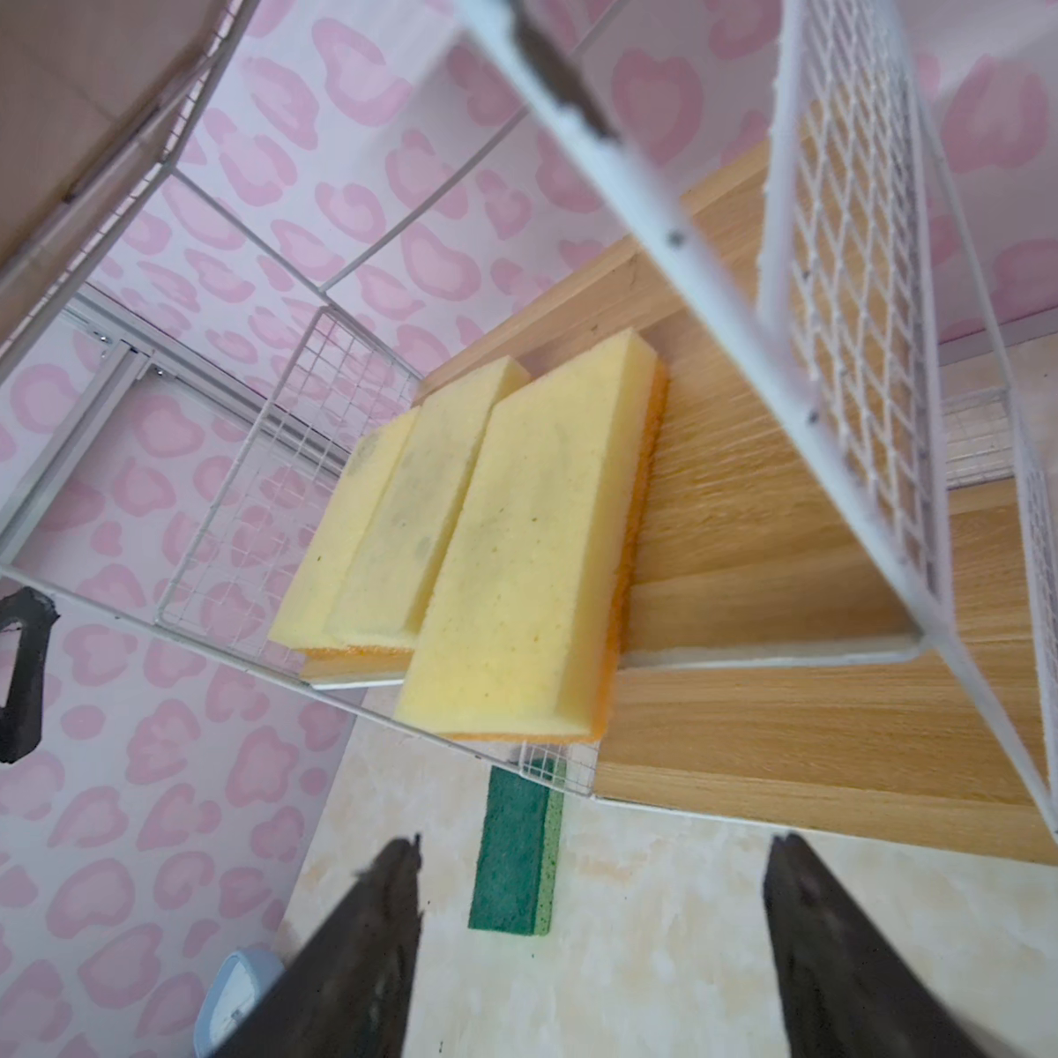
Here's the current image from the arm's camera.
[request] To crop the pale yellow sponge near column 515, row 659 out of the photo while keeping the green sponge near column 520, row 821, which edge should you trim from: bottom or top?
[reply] top
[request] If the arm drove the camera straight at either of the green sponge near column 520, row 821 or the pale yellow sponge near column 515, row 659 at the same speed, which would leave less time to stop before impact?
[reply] the pale yellow sponge
